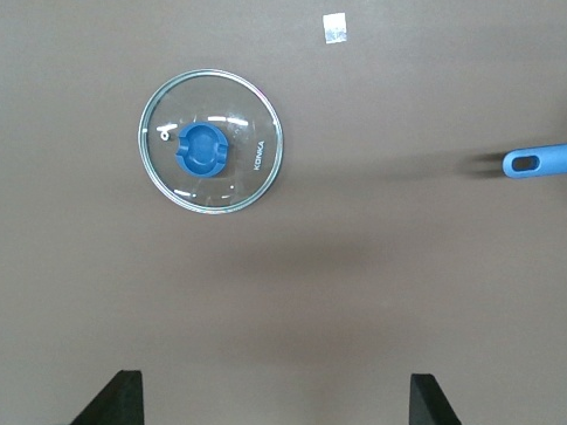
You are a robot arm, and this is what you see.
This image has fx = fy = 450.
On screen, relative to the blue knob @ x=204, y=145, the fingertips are lower.
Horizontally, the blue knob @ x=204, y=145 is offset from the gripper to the left.
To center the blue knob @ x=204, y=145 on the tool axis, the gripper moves 102 millimeters to the left and 103 millimeters up.
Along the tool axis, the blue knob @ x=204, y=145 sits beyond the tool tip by 337 millimeters.
